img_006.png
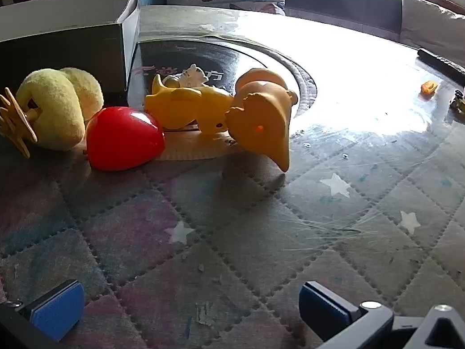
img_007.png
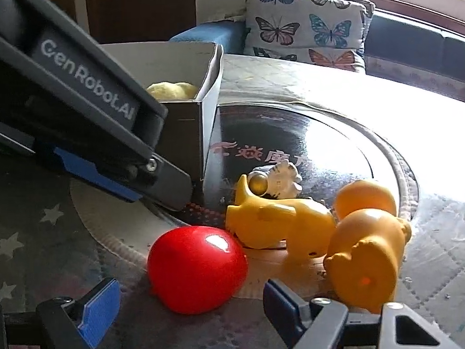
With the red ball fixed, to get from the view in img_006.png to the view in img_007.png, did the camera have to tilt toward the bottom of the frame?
No.
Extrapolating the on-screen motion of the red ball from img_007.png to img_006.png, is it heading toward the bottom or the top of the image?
The top.
